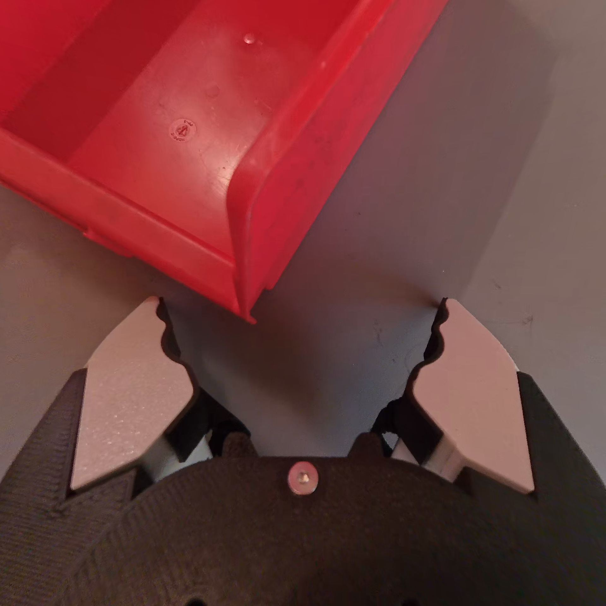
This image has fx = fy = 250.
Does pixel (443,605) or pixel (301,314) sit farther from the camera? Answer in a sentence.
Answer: It would be pixel (301,314).
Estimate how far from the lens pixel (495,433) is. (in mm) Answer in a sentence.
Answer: I'd say 62 millimeters.
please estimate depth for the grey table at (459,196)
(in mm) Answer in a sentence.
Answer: Its depth is about 144 millimeters.
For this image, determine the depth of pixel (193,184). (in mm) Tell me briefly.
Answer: 142 millimeters from the camera.
